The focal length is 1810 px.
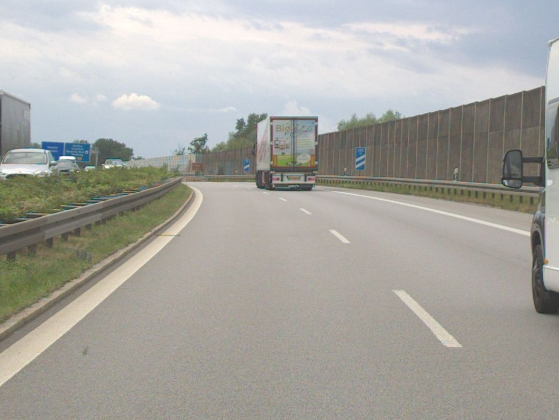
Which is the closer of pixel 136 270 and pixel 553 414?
pixel 553 414

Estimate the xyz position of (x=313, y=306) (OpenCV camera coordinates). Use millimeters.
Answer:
(350, 968, 18333)

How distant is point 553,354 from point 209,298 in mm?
5923

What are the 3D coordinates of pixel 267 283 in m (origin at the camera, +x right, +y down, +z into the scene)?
(-0.14, 0.86, 21.66)

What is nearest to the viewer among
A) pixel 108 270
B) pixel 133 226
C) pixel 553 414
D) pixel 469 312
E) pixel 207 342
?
pixel 553 414

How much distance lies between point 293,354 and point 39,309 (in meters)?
3.74

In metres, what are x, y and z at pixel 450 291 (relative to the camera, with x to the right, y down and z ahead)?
(1.89, 0.90, 20.08)

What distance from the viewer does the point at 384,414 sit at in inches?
422

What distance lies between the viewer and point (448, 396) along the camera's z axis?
1150 centimetres

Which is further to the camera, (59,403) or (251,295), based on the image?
(251,295)

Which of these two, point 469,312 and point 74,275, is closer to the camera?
point 469,312

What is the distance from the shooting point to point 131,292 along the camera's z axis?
19770mm

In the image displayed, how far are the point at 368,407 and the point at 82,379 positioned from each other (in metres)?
2.24

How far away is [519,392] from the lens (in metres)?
11.8

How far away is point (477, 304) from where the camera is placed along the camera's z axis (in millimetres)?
18578

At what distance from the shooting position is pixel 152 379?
484 inches

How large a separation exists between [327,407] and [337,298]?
27.2 feet

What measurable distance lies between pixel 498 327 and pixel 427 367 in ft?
10.6

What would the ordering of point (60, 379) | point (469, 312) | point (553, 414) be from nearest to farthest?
point (553, 414)
point (60, 379)
point (469, 312)

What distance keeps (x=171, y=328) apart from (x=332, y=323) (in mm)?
1495

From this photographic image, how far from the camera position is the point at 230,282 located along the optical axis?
2168cm

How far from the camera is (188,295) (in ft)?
64.3

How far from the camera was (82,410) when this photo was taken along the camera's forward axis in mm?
10782
